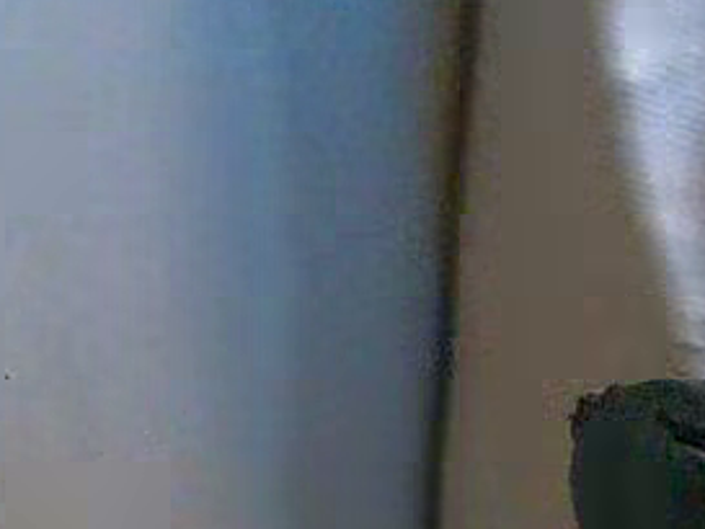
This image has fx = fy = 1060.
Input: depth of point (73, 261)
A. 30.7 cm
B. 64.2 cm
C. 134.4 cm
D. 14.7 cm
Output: A
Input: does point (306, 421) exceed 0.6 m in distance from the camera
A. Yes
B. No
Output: B
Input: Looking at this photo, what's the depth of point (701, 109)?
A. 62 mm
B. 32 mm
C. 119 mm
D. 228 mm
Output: D
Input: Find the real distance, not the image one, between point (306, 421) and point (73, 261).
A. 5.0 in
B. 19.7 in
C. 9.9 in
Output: A
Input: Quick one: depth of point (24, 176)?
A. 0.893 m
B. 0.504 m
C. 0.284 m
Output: C
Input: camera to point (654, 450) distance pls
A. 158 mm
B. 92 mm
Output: B
